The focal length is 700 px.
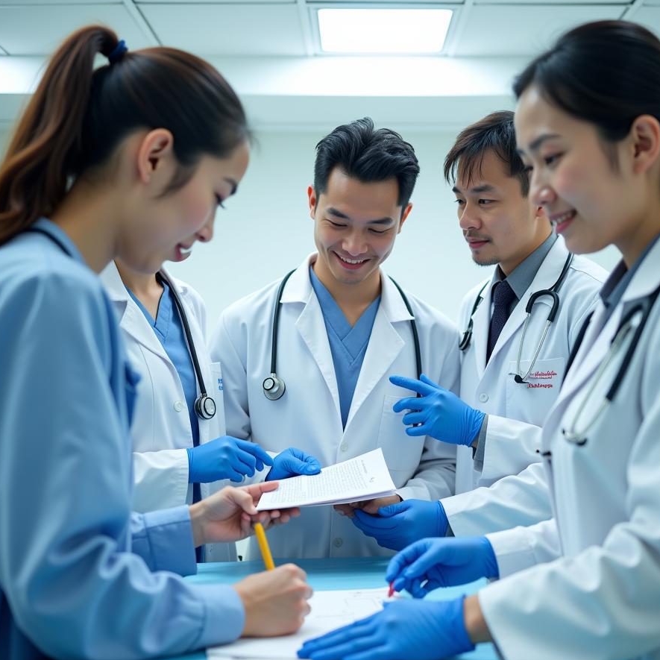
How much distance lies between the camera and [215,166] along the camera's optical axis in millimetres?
1056

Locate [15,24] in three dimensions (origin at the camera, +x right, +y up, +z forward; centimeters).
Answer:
(-145, 141, 329)

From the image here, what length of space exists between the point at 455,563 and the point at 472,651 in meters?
0.25

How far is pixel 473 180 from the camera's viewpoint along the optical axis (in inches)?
76.0

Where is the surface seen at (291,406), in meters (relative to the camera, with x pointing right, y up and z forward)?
(-0.10, -0.20, 1.83)

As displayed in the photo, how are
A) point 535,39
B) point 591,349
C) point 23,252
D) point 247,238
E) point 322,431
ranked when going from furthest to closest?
point 247,238
point 535,39
point 322,431
point 591,349
point 23,252

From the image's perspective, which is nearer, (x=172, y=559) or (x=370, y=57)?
(x=172, y=559)

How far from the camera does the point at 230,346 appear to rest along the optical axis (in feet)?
6.34

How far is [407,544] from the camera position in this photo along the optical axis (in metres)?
1.56

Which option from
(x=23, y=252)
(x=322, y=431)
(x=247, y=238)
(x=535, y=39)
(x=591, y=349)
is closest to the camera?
(x=23, y=252)

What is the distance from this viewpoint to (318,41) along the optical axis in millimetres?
3431

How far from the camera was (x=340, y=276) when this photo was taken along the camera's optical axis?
1911 millimetres

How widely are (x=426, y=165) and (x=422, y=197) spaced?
0.19m

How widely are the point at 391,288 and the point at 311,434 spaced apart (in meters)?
0.49

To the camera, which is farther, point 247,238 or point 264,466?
point 247,238

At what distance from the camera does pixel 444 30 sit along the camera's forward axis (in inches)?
130

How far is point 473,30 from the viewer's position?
3.28 meters

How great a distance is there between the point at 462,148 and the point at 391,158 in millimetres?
267

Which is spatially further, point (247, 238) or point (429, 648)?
point (247, 238)

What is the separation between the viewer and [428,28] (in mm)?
3304

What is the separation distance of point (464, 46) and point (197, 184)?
2.85m

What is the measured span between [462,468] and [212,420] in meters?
0.67

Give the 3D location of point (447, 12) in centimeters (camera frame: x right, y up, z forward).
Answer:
(52, 142, 314)
